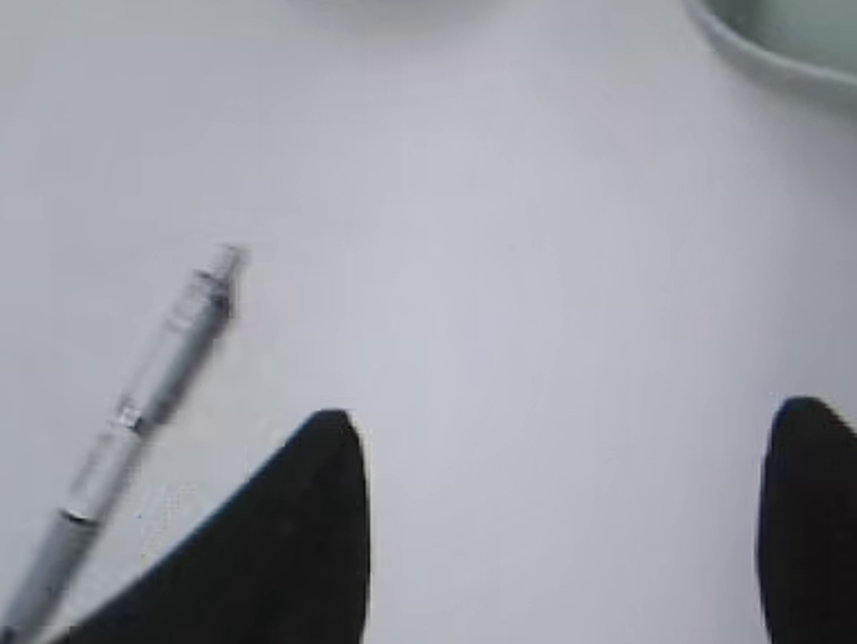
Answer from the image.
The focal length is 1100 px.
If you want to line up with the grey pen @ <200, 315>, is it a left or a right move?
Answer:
Left.
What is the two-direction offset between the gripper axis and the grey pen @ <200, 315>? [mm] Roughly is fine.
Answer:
Left: 108 mm; down: 81 mm.
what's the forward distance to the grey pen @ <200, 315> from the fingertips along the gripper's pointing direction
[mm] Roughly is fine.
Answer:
203 mm.
